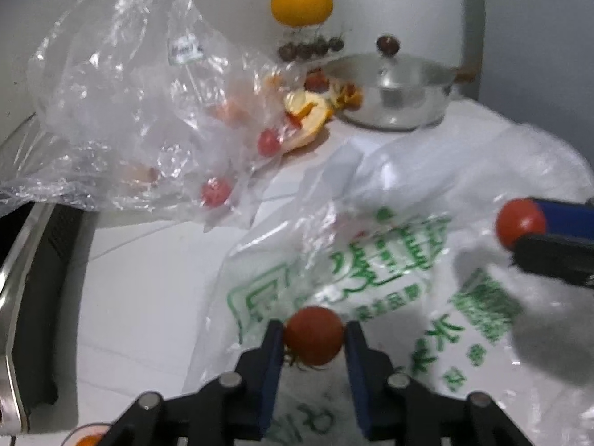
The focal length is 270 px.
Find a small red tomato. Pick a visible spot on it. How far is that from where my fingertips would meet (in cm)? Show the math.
Where the fingertips would meet: pixel (311, 332), depth: about 13.1 cm
Small red tomato: pixel (314, 341), depth: about 11.2 cm
Forward = object depth - fingertip depth = 11.2 - 13.1 = -1.9 cm
Right of the fingertips: about 0.1 cm
Down from the fingertips: about -0.1 cm
Distance = sqrt(forward^2 + right^2 + down^2) = sqrt((-1.9)^2 + 0.1^2 + (-0.1)^2) = 1.9 cm
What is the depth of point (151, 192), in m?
0.224
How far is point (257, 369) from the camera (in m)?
0.086
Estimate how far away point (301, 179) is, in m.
0.249
